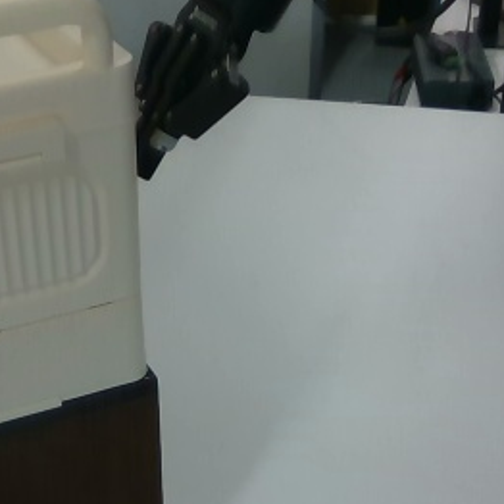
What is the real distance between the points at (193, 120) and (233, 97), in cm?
3.8
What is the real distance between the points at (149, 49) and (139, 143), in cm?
8.0
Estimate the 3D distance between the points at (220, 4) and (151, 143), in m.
0.104
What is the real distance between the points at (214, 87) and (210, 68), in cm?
3.1
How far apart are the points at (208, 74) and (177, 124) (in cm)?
4.3
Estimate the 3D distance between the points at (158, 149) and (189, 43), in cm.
7.5
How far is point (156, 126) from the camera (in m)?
0.834
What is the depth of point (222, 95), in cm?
78.8
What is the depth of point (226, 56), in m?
0.790
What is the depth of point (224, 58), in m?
0.791
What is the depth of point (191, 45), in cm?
80.3
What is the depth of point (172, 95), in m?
0.819
